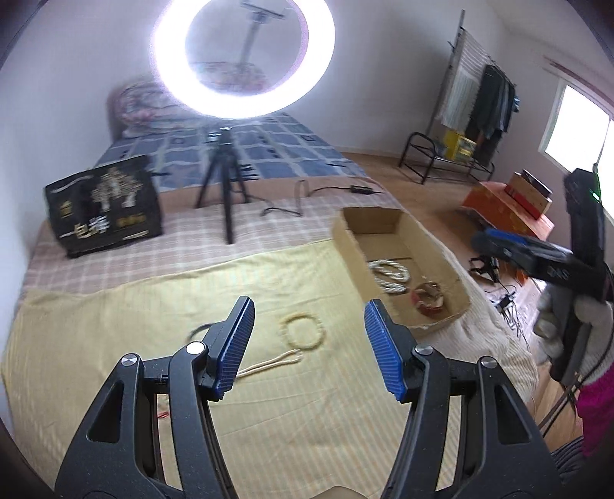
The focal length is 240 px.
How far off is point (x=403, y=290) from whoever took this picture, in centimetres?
The distance from the camera to point (x=403, y=290) is 37.9 centimetres.
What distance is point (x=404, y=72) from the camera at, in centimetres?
Point (x=404, y=72) appears at a camera distance of 152.9 centimetres.
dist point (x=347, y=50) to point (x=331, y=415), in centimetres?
A straight line from point (x=347, y=50) to point (x=331, y=415) would be 194.2 centimetres long.
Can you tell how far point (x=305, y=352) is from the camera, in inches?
Along the camera's viewing axis, point (x=305, y=352) is 11.1 inches out.
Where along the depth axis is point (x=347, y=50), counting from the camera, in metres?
In this image, the depth of point (x=347, y=50) is roughly 1.284 metres.
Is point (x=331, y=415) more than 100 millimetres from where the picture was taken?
Yes
